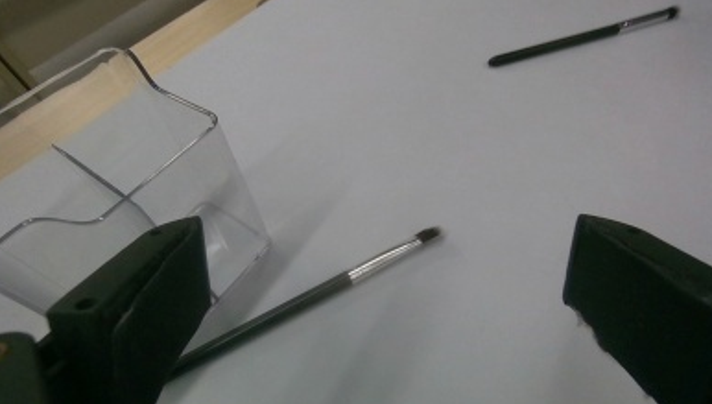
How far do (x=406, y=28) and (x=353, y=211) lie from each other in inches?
7.41

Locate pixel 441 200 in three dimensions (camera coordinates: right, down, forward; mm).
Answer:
(47, -1, 224)

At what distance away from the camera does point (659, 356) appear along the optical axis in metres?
0.06

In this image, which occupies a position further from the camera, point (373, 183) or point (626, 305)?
point (373, 183)

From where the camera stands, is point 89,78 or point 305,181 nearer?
point 89,78

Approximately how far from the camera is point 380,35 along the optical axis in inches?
12.94

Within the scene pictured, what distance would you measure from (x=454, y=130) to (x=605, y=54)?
13.4 cm

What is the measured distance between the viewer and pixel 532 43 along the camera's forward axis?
1.000 ft

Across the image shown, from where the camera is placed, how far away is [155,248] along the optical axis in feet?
0.24

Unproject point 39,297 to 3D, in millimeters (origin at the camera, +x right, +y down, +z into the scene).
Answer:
(-94, 29, 115)

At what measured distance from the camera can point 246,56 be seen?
12.88 inches

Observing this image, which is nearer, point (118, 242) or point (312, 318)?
point (118, 242)

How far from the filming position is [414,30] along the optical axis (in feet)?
1.08

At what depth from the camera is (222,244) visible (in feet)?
0.58

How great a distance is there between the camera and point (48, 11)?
44.58 inches

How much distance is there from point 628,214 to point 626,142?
0.177 feet

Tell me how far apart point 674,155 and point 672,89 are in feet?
0.20

